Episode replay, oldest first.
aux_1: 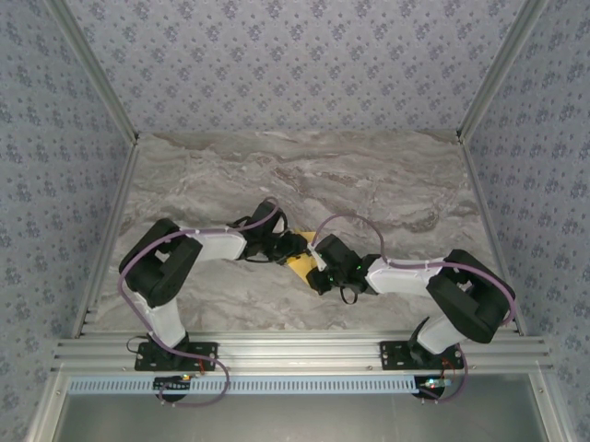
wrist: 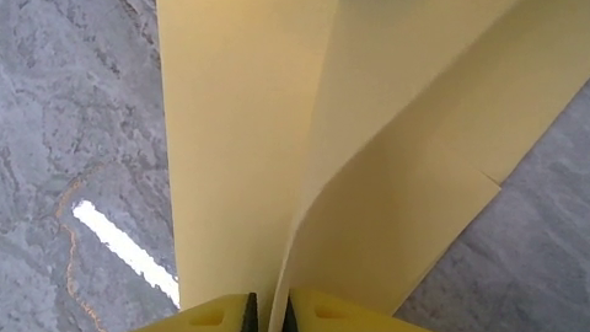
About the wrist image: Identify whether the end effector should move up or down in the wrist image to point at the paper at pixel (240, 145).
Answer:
Up
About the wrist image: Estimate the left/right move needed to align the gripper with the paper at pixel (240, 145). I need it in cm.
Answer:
Left 0.6cm
